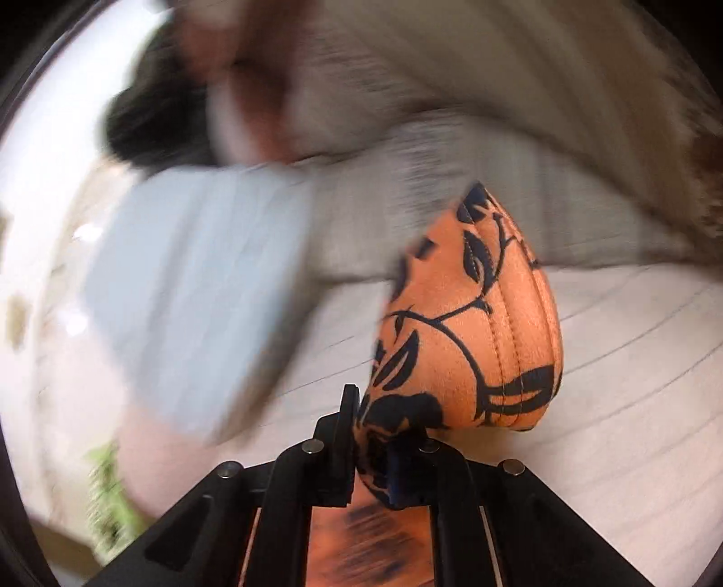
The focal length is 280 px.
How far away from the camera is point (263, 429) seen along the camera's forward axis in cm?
31.2

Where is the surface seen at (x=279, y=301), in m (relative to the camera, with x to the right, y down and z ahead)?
(-0.086, -0.013, 0.275)

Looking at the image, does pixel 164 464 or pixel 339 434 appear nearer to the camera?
pixel 339 434

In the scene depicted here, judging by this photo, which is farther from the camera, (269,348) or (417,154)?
(269,348)

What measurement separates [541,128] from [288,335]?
0.991 feet

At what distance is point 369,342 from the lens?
0.241 meters

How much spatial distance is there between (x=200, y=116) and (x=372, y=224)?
0.410 m

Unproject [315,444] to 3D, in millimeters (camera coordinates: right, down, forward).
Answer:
(-15, 41, 78)

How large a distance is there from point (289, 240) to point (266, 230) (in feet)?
0.097

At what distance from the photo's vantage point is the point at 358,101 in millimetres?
212

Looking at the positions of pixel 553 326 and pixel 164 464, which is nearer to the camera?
pixel 553 326

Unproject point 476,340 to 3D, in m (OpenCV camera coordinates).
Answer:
(0.031, 0.007, 0.071)

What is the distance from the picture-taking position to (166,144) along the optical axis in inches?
13.18

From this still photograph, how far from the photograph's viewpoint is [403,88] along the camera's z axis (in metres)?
0.174

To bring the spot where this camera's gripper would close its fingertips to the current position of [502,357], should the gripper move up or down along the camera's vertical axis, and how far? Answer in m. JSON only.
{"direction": "up", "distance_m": 0.025}

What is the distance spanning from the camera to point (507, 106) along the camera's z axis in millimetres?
128

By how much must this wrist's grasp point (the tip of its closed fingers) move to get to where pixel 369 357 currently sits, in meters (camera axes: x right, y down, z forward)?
(0.004, 0.001, 0.104)

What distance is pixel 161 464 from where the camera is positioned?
14.50 inches

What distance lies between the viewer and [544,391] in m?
0.067

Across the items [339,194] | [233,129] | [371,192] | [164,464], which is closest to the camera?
[371,192]

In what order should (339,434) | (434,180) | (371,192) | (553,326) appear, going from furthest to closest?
(371,192) → (434,180) → (339,434) → (553,326)

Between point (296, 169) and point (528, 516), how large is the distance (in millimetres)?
342

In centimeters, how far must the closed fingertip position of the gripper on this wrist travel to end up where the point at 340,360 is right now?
13.2

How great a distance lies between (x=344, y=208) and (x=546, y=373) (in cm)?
23.3

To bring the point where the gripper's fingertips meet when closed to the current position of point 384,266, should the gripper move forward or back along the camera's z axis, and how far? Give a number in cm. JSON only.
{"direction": "forward", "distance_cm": 10.8}

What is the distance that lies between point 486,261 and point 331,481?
78 mm

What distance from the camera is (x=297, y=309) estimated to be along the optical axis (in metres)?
0.297
